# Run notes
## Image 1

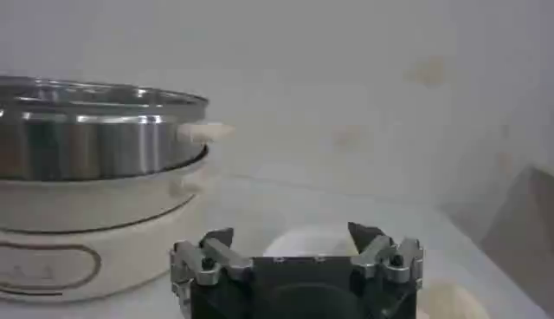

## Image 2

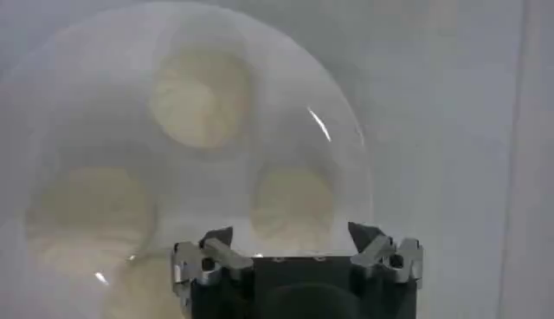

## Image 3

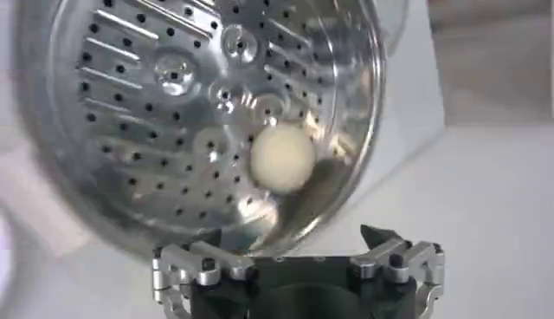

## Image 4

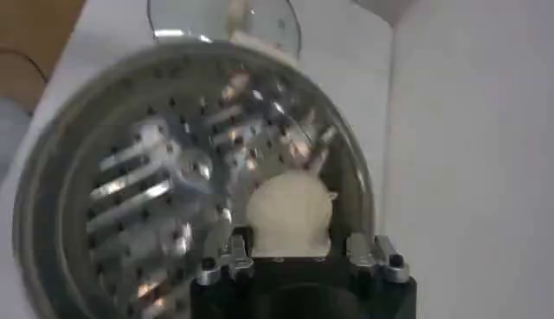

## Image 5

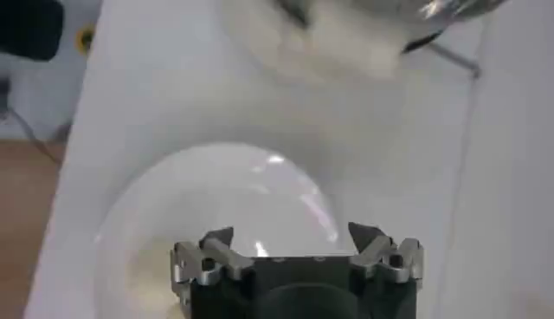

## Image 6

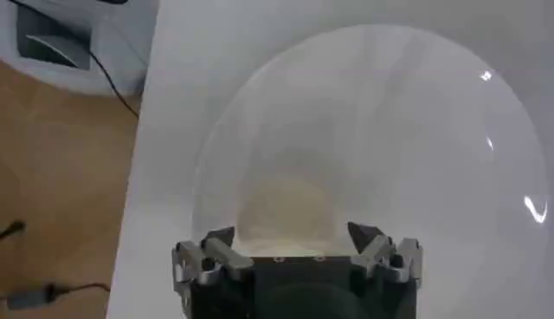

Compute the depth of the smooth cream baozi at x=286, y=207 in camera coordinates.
9.6 inches

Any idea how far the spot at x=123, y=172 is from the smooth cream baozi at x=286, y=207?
35.6 inches

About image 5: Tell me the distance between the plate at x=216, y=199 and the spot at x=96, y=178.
5.7 inches

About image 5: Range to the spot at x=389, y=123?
17.8 inches

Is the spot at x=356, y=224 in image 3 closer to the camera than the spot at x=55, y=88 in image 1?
nope

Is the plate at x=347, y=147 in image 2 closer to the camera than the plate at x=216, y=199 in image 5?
yep

